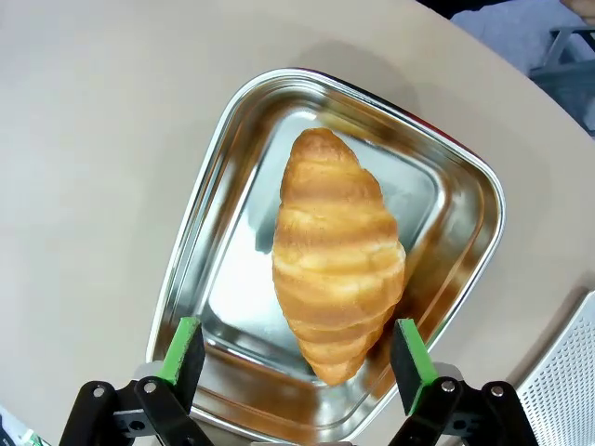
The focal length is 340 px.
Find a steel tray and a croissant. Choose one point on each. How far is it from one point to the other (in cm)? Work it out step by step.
Steel tray: pixel (224, 167), depth ~ 14.3 cm
Croissant: pixel (337, 252), depth ~ 14.6 cm
Gap in the image plane ~ 6.2 cm
Depth gap = 14.6 - 14.3 = 0.3 cm
Straight-line distance = sqrt(gap in the image plane**2 + depth gap**2) = sqrt(6.2**2 + 0.3**2) = 6.2 cm
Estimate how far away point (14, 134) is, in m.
0.183
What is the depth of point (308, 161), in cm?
14.9
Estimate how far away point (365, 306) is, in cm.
14.9
